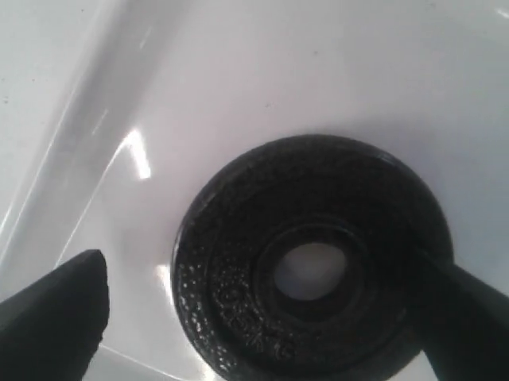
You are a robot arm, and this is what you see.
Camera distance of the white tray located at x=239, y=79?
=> about 136 mm
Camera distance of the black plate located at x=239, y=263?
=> about 127 mm
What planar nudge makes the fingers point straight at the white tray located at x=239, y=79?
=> left 6 mm / up 54 mm
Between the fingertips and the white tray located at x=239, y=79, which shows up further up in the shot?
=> the white tray located at x=239, y=79
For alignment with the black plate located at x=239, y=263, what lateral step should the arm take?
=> left 6 mm
